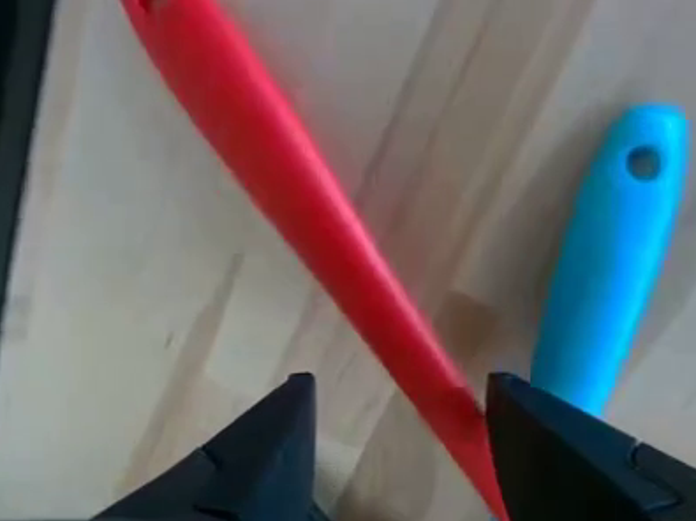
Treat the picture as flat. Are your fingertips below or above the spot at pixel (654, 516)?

In the picture, the fingertips are above the spot at pixel (654, 516).

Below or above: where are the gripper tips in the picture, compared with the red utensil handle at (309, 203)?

The gripper tips appear below the red utensil handle at (309, 203) in the picture.

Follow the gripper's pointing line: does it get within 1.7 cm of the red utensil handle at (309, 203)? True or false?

false

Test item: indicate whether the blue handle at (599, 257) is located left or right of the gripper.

It's right for the blue handle at (599, 257).

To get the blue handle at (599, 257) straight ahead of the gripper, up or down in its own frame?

You'd move up.

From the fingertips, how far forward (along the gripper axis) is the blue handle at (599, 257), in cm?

Approximately 0.6 cm.

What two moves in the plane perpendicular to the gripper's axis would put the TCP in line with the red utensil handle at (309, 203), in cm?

Move 2.0 cm left and 3.5 cm up.

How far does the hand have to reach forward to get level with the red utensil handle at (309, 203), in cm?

1.3 cm from the fingertips.

